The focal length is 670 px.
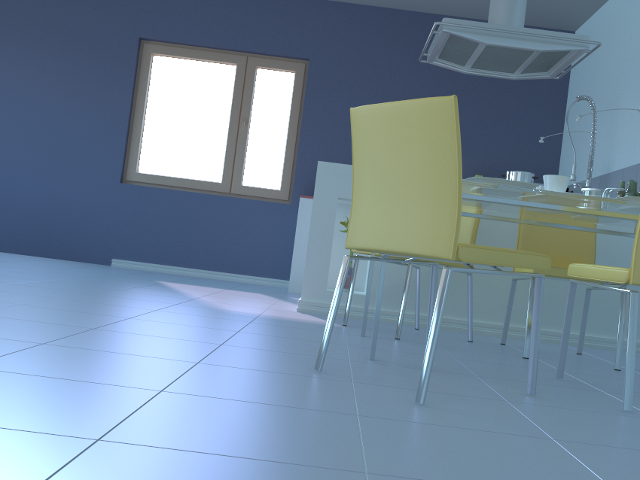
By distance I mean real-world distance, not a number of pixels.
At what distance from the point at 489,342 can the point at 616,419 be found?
1503 mm

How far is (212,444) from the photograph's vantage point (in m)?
1.01

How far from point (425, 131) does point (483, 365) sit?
1.04 meters

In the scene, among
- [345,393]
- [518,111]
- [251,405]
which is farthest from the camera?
[518,111]

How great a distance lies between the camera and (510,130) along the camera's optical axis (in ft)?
18.7

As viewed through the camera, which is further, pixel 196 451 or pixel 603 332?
pixel 603 332

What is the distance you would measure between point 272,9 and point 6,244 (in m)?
3.03

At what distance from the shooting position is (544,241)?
3.01 meters

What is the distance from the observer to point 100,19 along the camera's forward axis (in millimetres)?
5802

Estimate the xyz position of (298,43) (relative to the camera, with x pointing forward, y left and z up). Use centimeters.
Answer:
(576, 18, 169)

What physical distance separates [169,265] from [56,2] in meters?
2.46

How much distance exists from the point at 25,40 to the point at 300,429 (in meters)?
5.66

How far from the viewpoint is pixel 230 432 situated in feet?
3.57

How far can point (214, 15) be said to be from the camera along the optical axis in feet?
19.0

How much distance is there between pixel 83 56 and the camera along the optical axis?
19.0 feet

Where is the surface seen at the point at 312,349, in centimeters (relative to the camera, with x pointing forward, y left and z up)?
(216, 2, -35)

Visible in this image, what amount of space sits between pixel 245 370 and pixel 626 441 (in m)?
0.87

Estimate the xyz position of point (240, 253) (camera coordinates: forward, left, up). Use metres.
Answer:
(5.72, 0.68, -0.12)

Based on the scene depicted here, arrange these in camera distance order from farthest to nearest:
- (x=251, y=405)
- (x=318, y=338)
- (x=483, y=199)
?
(x=318, y=338) → (x=483, y=199) → (x=251, y=405)

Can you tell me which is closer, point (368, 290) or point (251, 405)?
point (251, 405)

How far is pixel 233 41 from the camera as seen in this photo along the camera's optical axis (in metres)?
5.77

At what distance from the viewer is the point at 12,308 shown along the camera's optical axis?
2283 mm

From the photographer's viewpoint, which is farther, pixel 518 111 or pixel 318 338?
pixel 518 111
